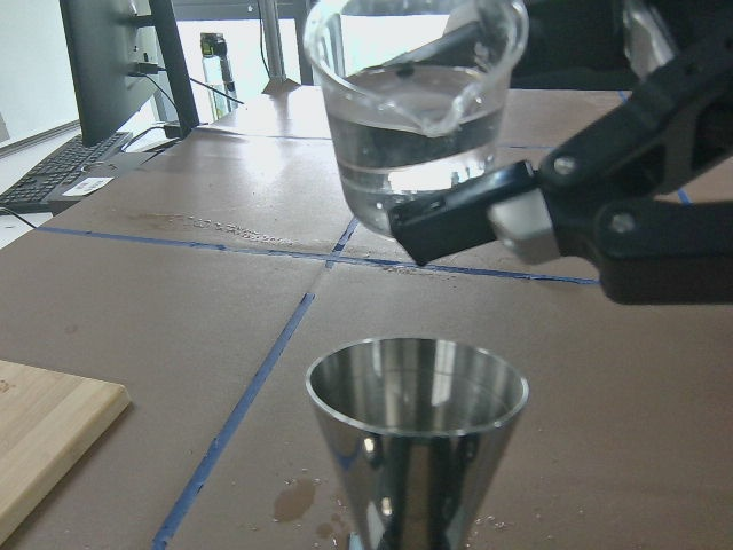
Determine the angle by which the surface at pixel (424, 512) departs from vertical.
3°
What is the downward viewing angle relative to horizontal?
32°
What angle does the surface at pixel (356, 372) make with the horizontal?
58°
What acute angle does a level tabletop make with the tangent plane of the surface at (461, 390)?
58°
